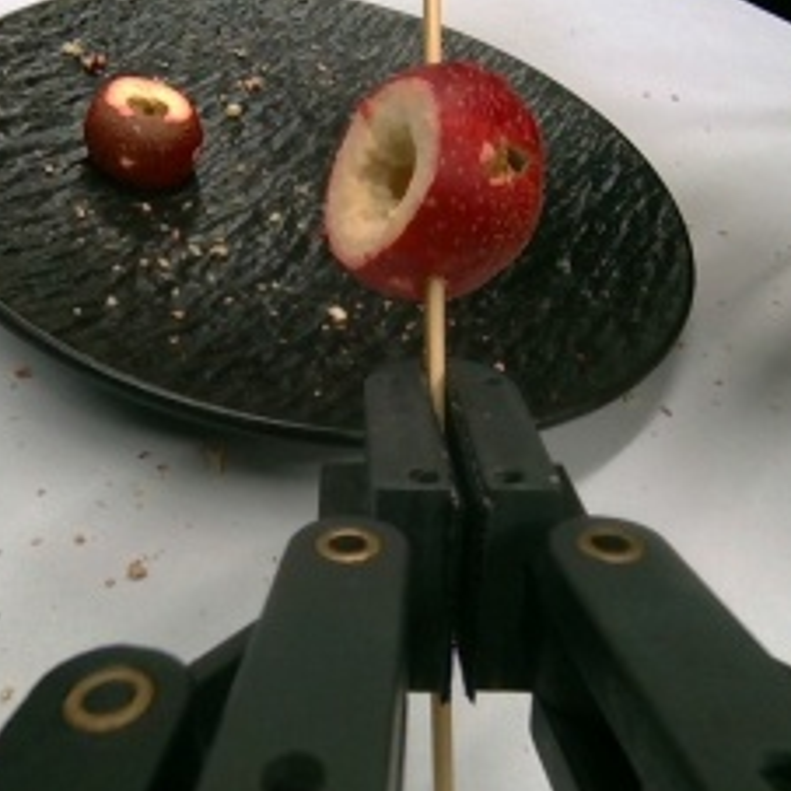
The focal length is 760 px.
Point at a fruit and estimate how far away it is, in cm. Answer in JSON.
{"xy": [145, 134], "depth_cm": 18.9}
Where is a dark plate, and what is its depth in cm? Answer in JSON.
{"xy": [176, 288], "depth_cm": 17.3}
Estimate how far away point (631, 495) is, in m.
0.174
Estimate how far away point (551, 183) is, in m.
0.237
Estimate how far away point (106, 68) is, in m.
0.228
